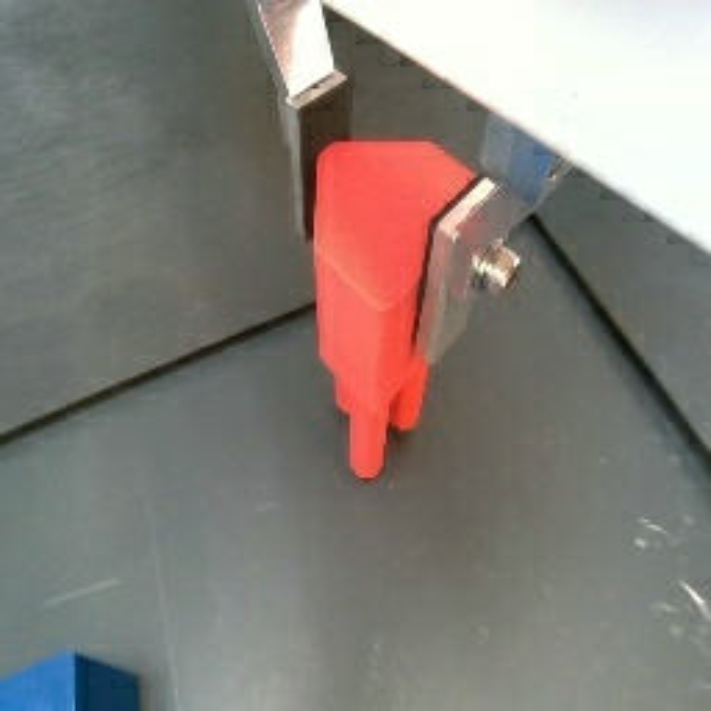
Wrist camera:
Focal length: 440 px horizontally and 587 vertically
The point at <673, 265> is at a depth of 9 in.
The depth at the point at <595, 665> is 7 in.
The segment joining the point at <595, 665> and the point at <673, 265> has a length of 6 in.
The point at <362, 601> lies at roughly 7 in from the camera.
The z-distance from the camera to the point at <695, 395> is 8 in.
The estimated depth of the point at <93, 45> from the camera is 8 in.
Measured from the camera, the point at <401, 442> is 8 in away.
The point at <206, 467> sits 8 in from the camera.
